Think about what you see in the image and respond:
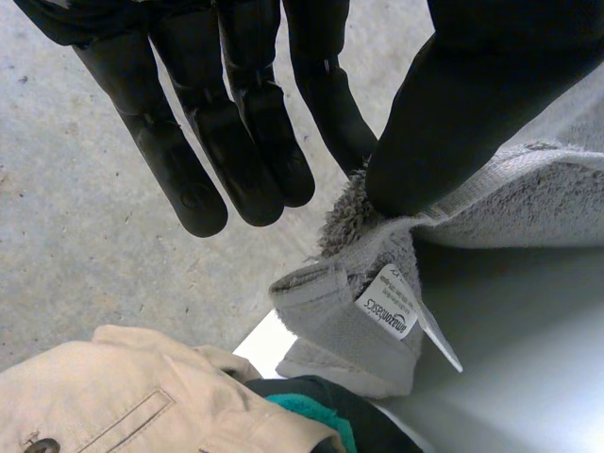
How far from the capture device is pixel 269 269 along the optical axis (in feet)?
2.036

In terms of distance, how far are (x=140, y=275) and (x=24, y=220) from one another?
6.56 inches

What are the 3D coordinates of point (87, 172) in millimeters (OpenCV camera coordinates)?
(-310, -83, 529)

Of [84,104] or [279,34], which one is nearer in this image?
[84,104]

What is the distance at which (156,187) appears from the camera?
0.562 m

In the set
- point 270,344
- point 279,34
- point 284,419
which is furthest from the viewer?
point 279,34

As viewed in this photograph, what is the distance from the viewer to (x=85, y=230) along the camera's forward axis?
52.5cm

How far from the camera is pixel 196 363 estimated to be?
0.809 ft

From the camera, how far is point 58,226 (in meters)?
0.513

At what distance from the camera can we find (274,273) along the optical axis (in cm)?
62.3

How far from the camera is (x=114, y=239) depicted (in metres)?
0.538

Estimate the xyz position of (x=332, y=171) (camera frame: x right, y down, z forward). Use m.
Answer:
(0.054, -0.106, 0.670)

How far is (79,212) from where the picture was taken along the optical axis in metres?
0.523

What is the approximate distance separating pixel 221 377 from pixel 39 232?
1.377 ft

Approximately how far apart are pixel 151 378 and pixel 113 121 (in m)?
0.445

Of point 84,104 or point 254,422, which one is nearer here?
point 254,422

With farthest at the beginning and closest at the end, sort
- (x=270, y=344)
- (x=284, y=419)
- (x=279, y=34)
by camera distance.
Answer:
(x=279, y=34)
(x=270, y=344)
(x=284, y=419)

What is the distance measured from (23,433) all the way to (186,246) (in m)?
0.385

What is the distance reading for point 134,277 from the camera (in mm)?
546

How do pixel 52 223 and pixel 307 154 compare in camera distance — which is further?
pixel 307 154

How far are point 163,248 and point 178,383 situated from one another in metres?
0.368

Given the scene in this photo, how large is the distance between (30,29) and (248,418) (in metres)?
0.604

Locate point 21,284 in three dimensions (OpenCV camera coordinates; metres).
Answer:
(-0.380, 0.074, 0.496)
